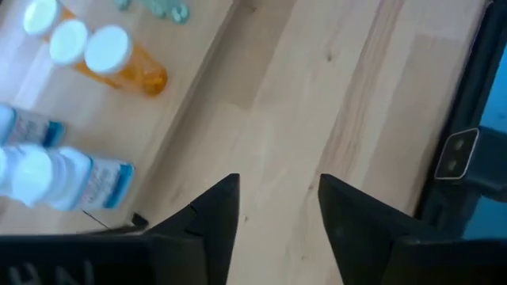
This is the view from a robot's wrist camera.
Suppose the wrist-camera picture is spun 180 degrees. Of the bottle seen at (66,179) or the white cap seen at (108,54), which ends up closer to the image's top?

The bottle.

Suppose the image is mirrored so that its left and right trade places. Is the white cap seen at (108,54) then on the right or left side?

Right.

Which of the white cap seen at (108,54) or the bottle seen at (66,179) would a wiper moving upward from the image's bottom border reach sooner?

The bottle.

